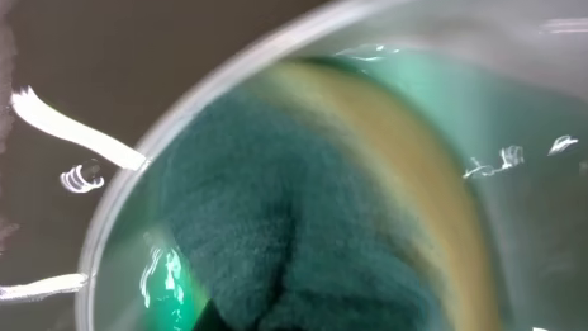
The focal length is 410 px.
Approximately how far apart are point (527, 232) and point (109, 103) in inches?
3.92

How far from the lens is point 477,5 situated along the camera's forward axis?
0.264 ft

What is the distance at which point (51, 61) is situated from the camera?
8.6cm

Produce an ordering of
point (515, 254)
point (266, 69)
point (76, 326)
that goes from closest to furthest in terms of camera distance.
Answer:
1. point (266, 69)
2. point (515, 254)
3. point (76, 326)

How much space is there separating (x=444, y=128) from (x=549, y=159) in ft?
0.07

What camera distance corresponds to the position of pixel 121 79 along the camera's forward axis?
0.282 feet

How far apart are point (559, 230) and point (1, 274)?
15.3 centimetres

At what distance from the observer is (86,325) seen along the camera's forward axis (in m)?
0.12

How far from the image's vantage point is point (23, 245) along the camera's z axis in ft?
0.37

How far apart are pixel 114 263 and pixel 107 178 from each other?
0.03m

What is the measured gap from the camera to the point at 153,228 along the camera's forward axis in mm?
104

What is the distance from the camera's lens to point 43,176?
0.329 feet

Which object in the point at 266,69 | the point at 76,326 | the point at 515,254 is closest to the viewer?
the point at 266,69

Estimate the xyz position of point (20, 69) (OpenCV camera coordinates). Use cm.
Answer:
(-6.2, -2.2, 8.7)

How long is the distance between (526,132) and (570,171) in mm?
13

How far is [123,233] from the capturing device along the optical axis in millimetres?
106

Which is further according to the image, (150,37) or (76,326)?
(76,326)

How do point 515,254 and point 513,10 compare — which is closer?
point 513,10

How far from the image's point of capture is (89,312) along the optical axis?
0.12 metres

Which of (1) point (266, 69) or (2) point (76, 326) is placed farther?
(2) point (76, 326)

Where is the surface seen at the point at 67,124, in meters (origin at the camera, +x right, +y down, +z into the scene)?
(-0.054, -0.010, 0.092)

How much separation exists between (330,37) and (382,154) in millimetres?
26

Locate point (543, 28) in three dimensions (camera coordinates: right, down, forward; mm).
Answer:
(46, -26, 80)
